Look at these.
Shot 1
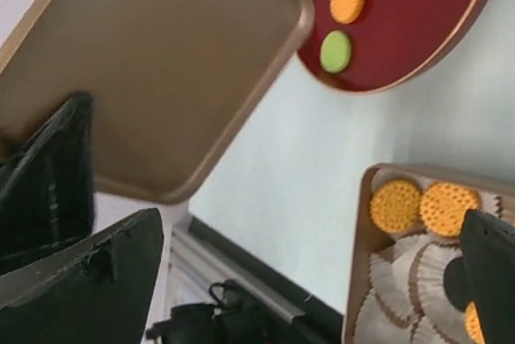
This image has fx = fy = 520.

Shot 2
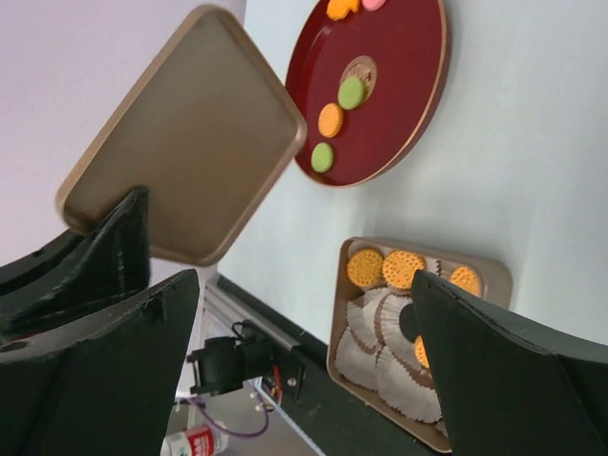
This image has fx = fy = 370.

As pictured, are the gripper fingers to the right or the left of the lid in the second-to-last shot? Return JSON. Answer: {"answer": "right"}
